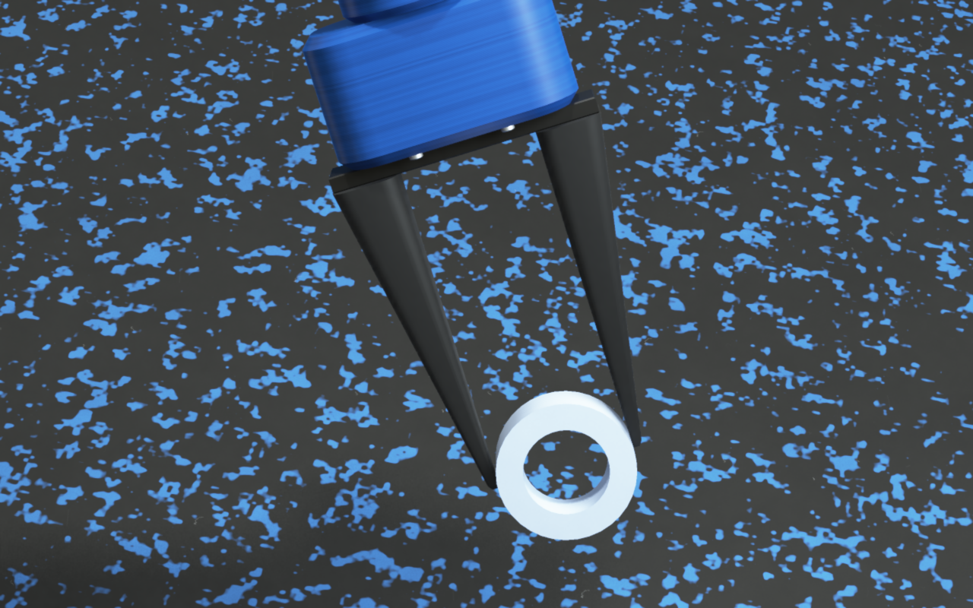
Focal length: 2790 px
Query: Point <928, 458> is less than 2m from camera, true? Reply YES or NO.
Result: YES
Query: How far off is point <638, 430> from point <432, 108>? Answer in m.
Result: 0.144m
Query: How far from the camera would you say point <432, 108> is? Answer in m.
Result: 0.981m
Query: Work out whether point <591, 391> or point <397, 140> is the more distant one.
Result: Point <591, 391>
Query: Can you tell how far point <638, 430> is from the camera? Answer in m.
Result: 1.024m
